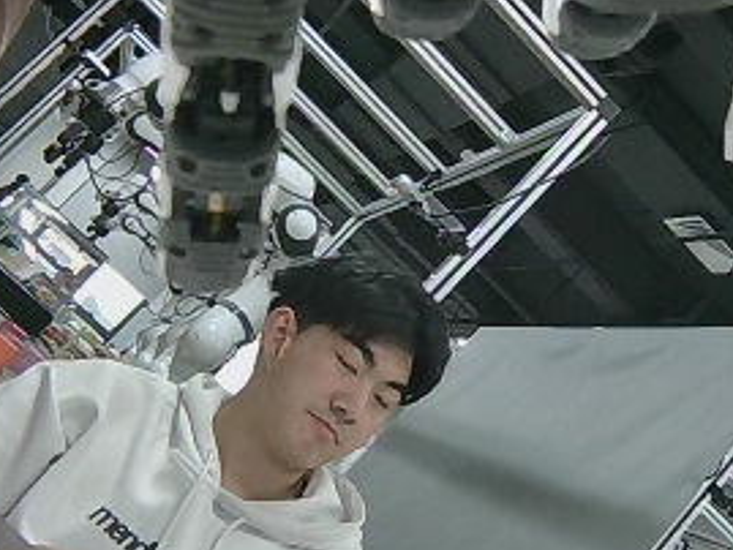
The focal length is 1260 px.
**Question:** Distance, the spot at pixel [232, 74] to the spot at pixel [366, 407]? [meters]
**Answer:** 1.157m

**Question:** Which is closer to the camera if you compare the spot at pixel [393, 355] and the spot at pixel [404, 12]?
**Answer:** the spot at pixel [404, 12]

**Question:** How far away does the spot at pixel [366, 407] sit from the point where this was shot? [meters]
**Answer:** 1.308m

